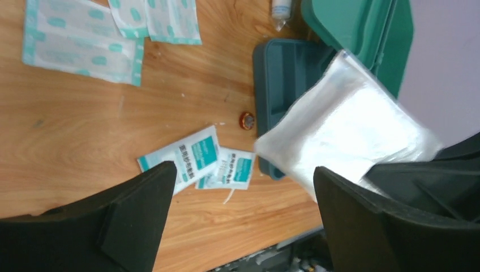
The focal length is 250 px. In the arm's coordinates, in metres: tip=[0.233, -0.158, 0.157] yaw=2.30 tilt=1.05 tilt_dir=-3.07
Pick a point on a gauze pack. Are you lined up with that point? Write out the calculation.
Gauze pack: pixel (75, 43)
Where the gripper would land if it went straight down: (139, 142)
Error right in the picture ≈ -0.052 m
Error up in the picture ≈ 0.087 m
Picture right, in the arm's axes = (cos(yaw), sin(yaw)) = (cos(2.30), sin(2.30)) = (-0.666, 0.746)
Picture up, in the arm's axes = (-sin(yaw), cos(yaw)) = (-0.746, -0.666)
Move = error right × picture right + error up × picture up = -0.052 × (-0.666, 0.746) + 0.087 × (-0.746, -0.666) = (-0.030, -0.097) m
Goal = tip + move = (0.233, -0.158) + (-0.030, -0.097) = (0.203, -0.255) m
Distance to move = √((-0.030)² + (-0.097)²) = 0.102 m
Lined up (within 0.02 m)? 0.102 ≥ 0.02, so no
